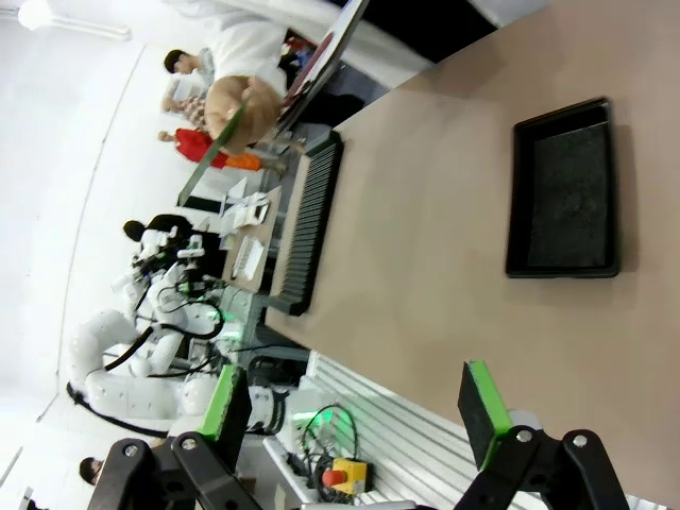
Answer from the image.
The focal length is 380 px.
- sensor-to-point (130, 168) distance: 437 centimeters
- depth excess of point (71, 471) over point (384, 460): 196 centimeters
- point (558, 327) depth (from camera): 35 centimeters
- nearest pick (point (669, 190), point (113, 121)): point (669, 190)
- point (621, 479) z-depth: 23 centimeters
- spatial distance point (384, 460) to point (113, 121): 516 centimeters
